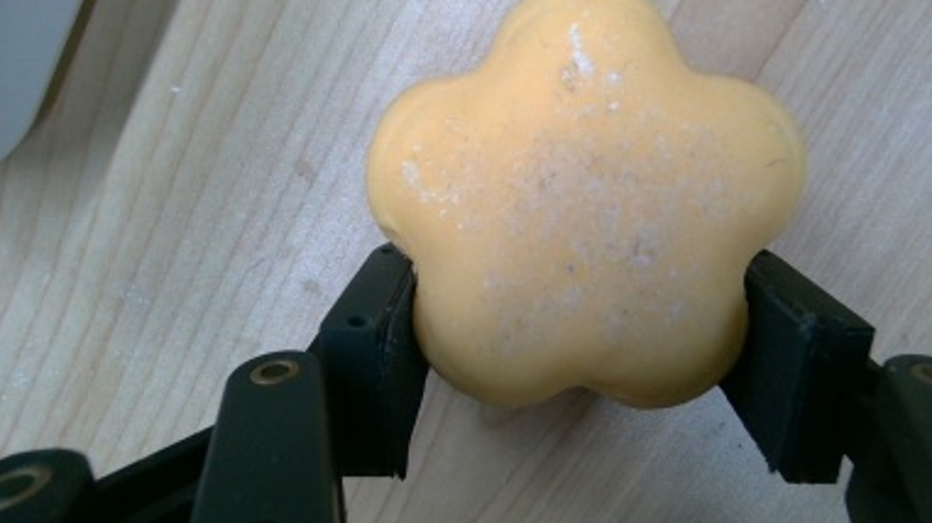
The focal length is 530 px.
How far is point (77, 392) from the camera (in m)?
0.113
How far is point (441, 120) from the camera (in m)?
0.064
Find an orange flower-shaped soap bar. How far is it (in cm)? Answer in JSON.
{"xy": [588, 174], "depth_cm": 6.2}
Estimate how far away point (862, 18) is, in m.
0.099
